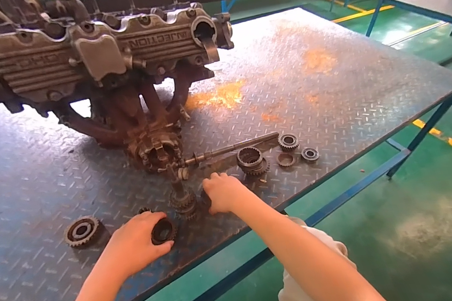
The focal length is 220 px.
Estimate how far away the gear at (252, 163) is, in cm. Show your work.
Edge pixels: (236, 162), (267, 162)
Physical size ≈ 8.7 cm
Apparent size = 267 - 236 = 31 px
Depth = focal length × physical size / apparent size = 220 × 8.7 / 31 = 61.7 cm
